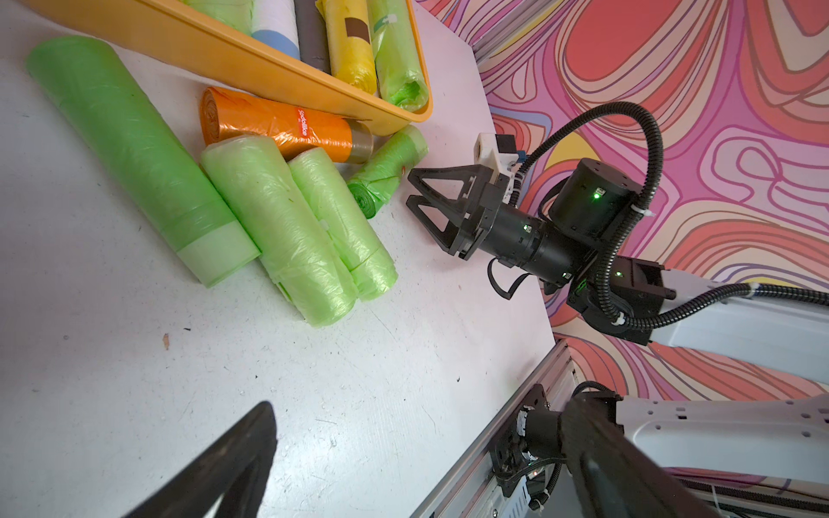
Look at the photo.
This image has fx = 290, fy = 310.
Which way should the wrist camera pan, right or left, to bring the shallow orange-yellow storage box at <159, 27> to the middle of the image?
Left

If someone slid the boxed green roll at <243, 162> farther out on the gripper's same side, would it move right or left as seen by the camera?
Left

